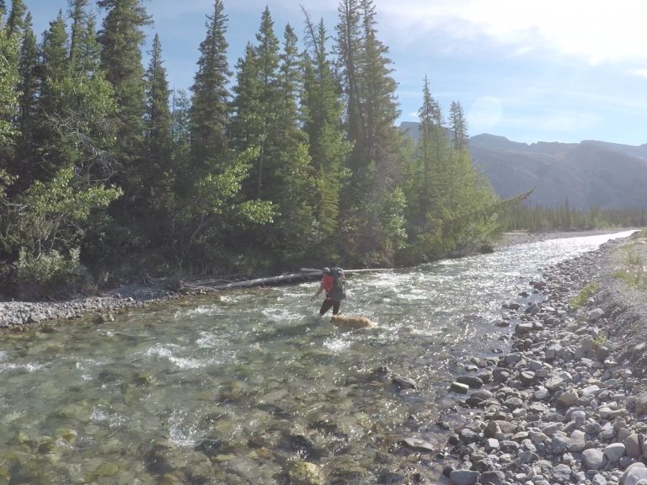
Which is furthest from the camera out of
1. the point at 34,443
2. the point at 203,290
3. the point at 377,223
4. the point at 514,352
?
the point at 377,223

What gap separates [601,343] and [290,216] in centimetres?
2040

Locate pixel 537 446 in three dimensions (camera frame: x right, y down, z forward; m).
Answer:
(3.20, 3.05, 6.57)

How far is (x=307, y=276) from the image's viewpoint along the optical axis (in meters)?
27.3

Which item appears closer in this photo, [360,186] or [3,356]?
[3,356]

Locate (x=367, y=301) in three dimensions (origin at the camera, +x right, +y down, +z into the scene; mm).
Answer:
(1912, 2551, 19138)

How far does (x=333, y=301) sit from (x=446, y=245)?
24.9 metres

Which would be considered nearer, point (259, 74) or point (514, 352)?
point (514, 352)

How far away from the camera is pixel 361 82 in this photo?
4131 centimetres

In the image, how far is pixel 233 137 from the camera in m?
28.8

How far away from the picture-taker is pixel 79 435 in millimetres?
7821

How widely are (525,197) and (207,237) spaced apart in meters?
35.9

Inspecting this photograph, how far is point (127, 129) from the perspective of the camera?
2706cm

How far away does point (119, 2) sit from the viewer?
29.2 m

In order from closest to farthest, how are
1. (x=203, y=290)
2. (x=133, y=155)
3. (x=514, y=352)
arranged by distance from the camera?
(x=514, y=352), (x=203, y=290), (x=133, y=155)

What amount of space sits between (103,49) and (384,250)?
22875mm

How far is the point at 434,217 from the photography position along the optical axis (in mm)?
40488

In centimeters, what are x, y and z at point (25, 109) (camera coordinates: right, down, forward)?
(-1510, -678, 2313)

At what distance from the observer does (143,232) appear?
26.7m

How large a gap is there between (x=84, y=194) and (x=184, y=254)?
7703 mm

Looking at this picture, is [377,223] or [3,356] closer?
[3,356]

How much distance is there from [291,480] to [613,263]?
82.6 ft

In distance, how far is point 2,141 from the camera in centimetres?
1799
